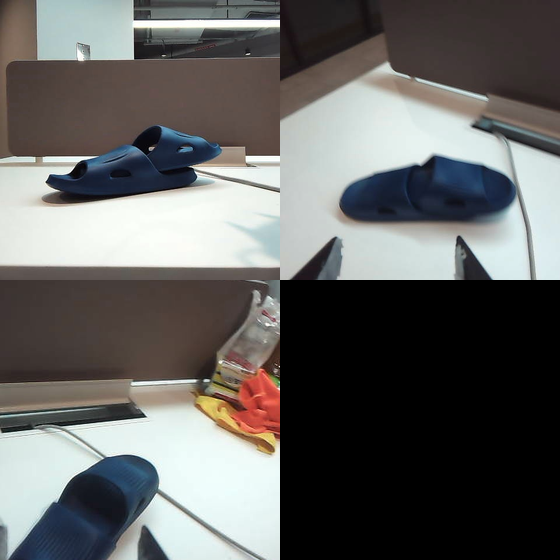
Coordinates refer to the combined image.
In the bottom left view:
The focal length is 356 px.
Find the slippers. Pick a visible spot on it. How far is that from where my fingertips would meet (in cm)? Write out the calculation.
Where the fingertips would meet: pixel (71, 538), depth ≈ 9.5 cm
Slippers: pixel (83, 520), depth ≈ 49.3 cm
Forward = object depth − fingertip depth = 49.3 − 9.5 = 39.8 cm
Right of the fingertips ≈ -2.1 cm
Down from the fingertips ≈ 13.4 cm
Total distance = √(forward² + right² + down²) = √(39.8² + (-2.1)² + 13.4²) = 42.0 cm
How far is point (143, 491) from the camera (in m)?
0.56
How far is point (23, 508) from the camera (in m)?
0.58
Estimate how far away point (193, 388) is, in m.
1.12
